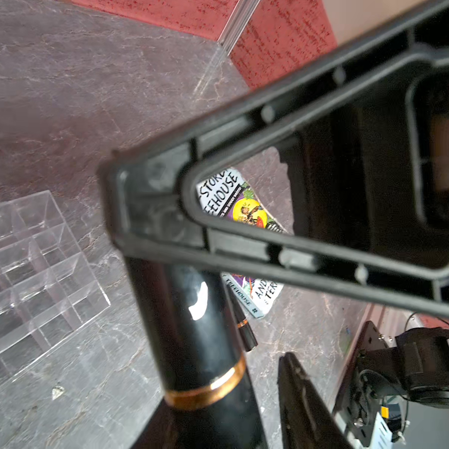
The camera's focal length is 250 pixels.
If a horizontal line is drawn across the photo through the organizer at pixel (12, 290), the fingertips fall below it.
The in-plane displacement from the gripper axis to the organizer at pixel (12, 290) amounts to 18.8 cm to the left and 5.3 cm down.
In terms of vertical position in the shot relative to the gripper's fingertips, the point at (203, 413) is further down.
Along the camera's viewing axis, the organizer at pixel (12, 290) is 20.8 cm out.
